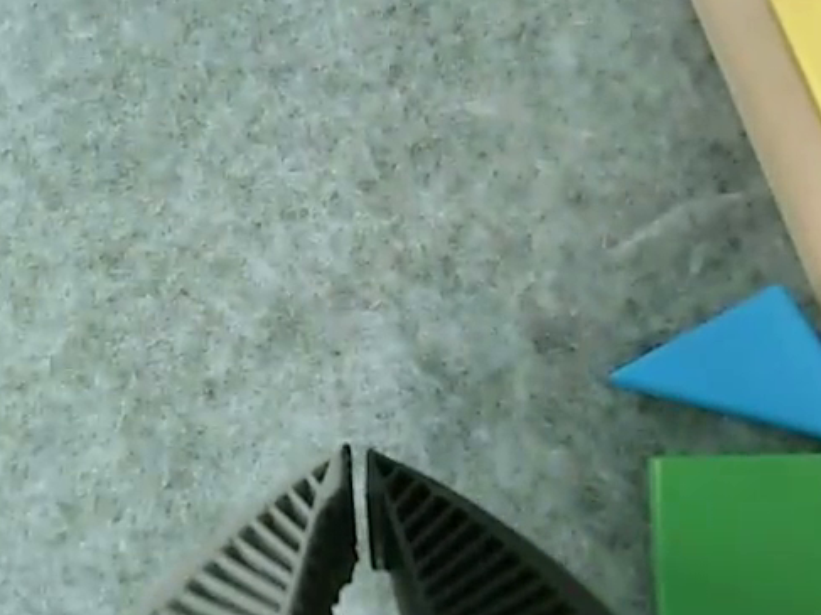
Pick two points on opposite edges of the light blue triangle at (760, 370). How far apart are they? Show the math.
Actual span ≈ 2.4 cm
Edges: (748, 419), (782, 287)
Span in the image = √((782 - 748)² + (419 - 287)²) = 136 px
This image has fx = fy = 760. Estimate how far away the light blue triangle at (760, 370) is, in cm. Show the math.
Depth = focal length · actual span / span in the image = 760 · 2.4 / 136 = 13.4 cm
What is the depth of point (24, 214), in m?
0.18
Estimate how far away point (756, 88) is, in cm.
14.4
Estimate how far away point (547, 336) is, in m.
0.15
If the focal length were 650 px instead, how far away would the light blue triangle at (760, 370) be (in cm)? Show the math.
Depth = focal length · actual span / span in the image = 650 · 2.4 / 136 = 11.5 cm
